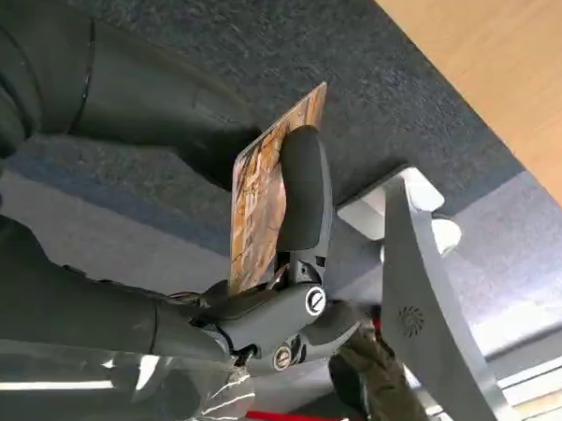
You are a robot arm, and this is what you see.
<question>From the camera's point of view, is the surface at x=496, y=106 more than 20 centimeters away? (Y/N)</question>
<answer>Y</answer>
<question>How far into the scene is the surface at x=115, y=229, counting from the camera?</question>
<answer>About 147.8 centimeters</answer>
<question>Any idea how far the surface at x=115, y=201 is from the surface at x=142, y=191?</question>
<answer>About 10.4 centimeters</answer>
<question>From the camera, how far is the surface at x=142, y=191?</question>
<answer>About 136.3 centimeters</answer>
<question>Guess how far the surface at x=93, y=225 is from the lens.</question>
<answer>About 145.0 centimeters</answer>
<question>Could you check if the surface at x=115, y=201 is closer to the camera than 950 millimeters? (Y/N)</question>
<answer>N</answer>
